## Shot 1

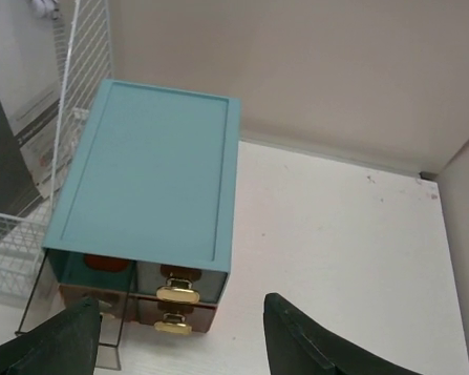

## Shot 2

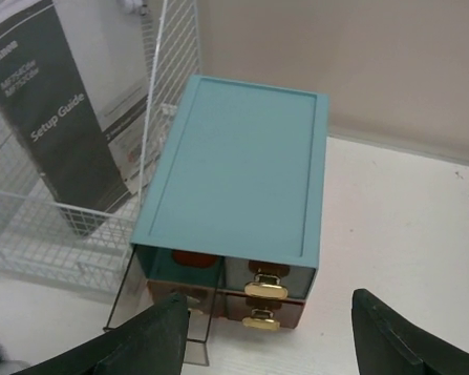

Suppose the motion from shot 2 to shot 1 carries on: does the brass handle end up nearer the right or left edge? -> Left
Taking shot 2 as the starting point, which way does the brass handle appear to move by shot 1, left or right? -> Left
